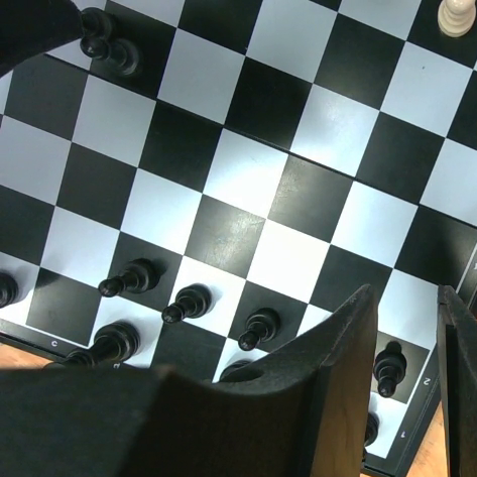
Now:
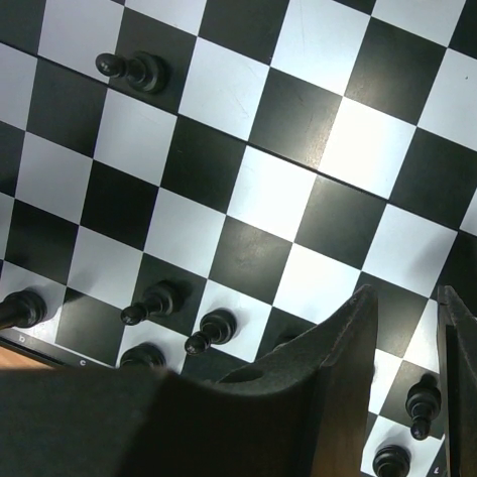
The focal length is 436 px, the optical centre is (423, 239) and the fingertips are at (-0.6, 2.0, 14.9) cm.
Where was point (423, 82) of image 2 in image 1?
[384, 71]
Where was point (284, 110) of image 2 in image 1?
[259, 96]
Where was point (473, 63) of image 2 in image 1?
[429, 54]
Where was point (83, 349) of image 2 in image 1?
[55, 330]
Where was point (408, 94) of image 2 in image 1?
[372, 82]
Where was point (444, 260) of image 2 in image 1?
[406, 232]
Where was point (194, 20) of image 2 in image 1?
[173, 15]
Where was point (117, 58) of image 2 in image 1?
[101, 42]
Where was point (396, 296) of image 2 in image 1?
[363, 268]
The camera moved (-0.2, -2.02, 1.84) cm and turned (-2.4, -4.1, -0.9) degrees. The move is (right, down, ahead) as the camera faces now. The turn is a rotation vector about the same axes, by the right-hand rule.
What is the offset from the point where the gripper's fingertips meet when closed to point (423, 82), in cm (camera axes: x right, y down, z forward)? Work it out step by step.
In image 1: (384, 71)
Lens distortion: small
Corrected for the turn = (384, 71) rotated by (2.4, 4.1, 0.9) degrees = (418, 50)
Parallax in y = 50 − 82 = -32 px
Pixels from centre = 50 − 239 = -189 px
Depth = (focal length × move down − pixels from centre × move ahead) / parallax = (436 × (-2.02) − (-189) × 1.84) / (-32) = (-880.72 − (-347.76)) / (-32) = -532.96 / (-32) = 16.7 cm
Right of the camera = (x − centre x) × depth / focal length = (423 − 423) × 16.7 / 436 = 0.0 cm
Down from the camera = (y − centre y) × depth / focal length = (82 − 239) × 16.7 / 436 = -6.0 cm
Offset = (right, down, depth) − fingertips = (0.0, -6.0, 16.7) − (-0.6, 2.0, 14.9) = (0.6, -8.0, 1.8) cm
Is that point where the fingertips would close? no
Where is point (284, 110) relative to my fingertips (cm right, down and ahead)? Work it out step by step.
In image 1: (259, 96)
Lens distortion: small
Corrected for the turn = (259, 96) rotated by (2.4, 4.1, 0.9) degrees = (294, 77)
Parallax in y = 77 − 110 = -33 px
Pixels from centre = 77 − 239 = -162 px
Depth = (focal length × move down − pixels from centre × move ahead) / parallax = (436 × (-2.02) − (-162) × 1.84) / (-33) = (-880.72 − (-298.08)) / (-33) = -582.64 / (-33) = 17.7 cm
Right of the camera = (x − centre x) × depth / focal length = (284 − 423) × 17.7 / 436 = -5.6 cm
Down from the camera = (y − centre y) × depth / focal length = (110 − 239) × 17.7 / 436 = -5.2 cm
Offset = (right, down, depth) − fingertips = (-5.6, -5.2, 17.7) − (-0.6, 2.0, 14.9) = (-5.0, -7.2, 2.8) cm
Is that point where the fingertips would close? no
